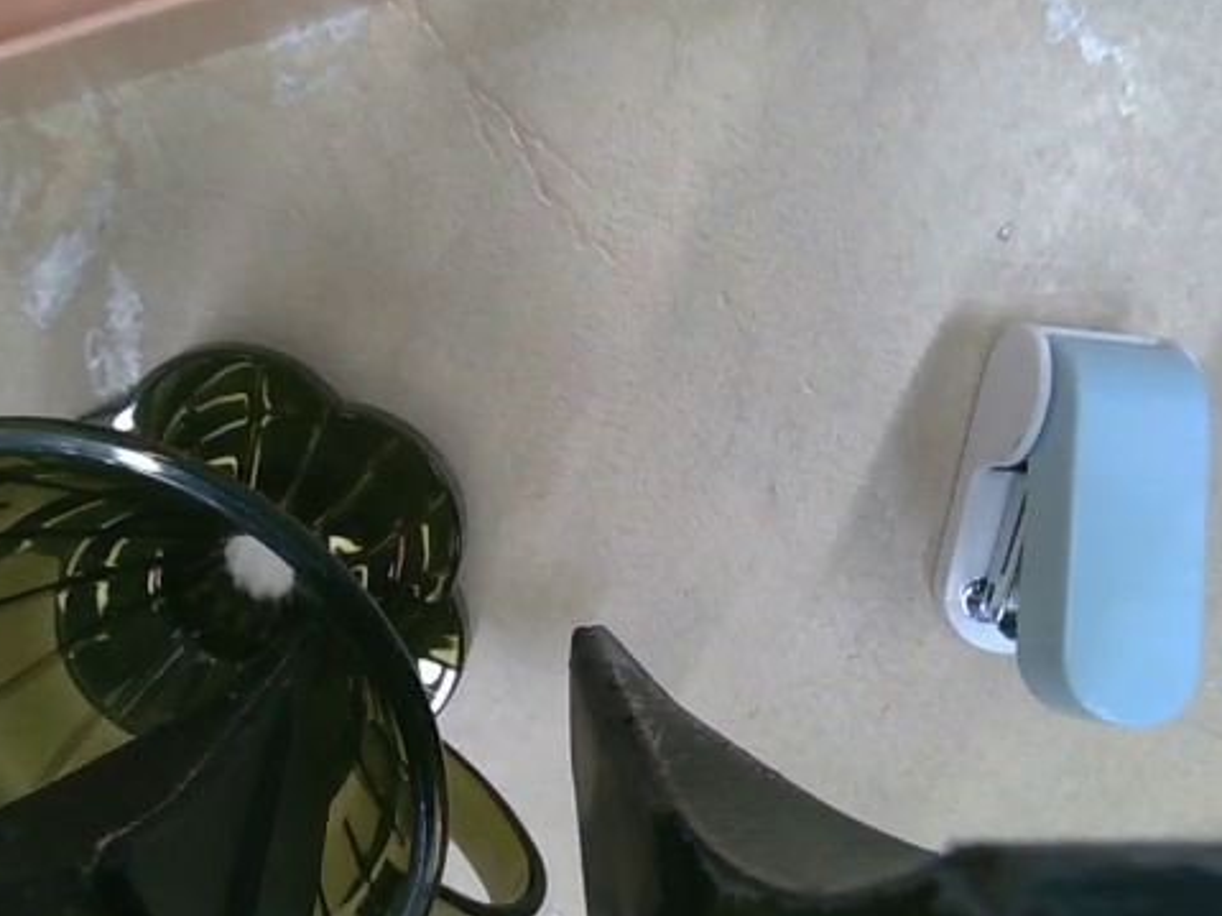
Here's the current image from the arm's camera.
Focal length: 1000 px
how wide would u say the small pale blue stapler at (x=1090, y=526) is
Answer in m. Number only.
0.047
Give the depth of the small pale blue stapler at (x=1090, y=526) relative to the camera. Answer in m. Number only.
0.155
